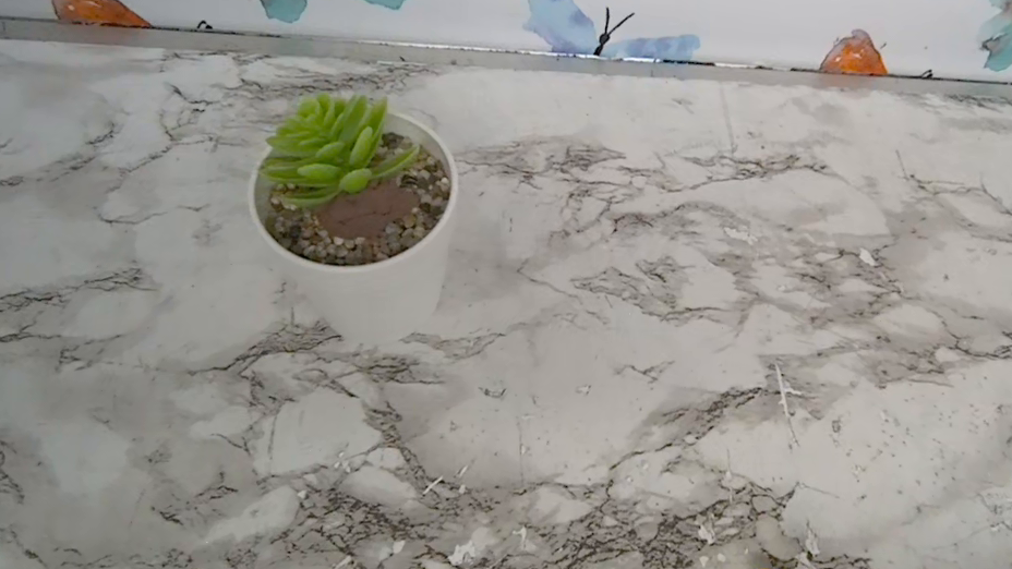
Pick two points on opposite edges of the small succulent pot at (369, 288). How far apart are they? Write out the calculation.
Physical size ≈ 9.0 cm
Edges: (247, 198), (452, 241)
Size in pixels = √((452 - 247)² + (241 - 198)²) = 209 px
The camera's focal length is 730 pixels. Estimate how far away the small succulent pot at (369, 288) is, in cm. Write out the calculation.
Distance from the camera = focal length · physical size / size in pixels = 730 · 9.0 / 209 = 31.4 cm
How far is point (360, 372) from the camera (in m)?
0.383
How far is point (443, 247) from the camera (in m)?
0.341
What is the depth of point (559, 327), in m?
0.413
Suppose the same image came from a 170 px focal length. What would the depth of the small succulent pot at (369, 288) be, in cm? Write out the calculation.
Distance from the camera = focal length · physical size / size in pixels = 170 · 9.0 / 209 = 7.3 cm
